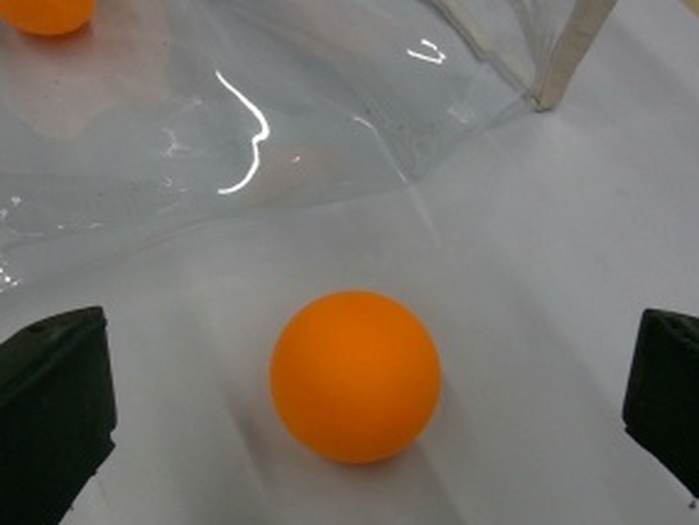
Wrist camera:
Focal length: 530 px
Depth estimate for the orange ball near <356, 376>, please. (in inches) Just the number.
4.4
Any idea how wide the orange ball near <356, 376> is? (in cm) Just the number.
3.8
